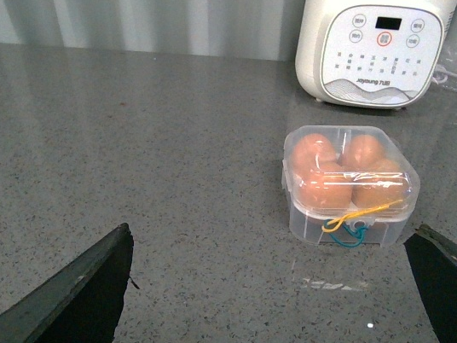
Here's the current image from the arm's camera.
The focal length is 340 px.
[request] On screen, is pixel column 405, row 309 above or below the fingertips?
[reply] Below.
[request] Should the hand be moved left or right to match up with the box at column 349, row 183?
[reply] Right.
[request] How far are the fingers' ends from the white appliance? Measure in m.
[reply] 0.430 meters.
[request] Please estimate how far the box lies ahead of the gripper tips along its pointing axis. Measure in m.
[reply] 0.137 meters.
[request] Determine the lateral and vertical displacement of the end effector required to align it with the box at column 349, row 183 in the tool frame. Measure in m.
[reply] 0.075 meters to the right, 0.070 meters down.
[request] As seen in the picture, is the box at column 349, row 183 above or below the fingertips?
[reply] Above.
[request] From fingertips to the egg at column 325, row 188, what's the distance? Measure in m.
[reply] 0.165 meters.
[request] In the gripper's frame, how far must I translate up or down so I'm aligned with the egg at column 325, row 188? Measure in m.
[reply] 0.073 meters down.
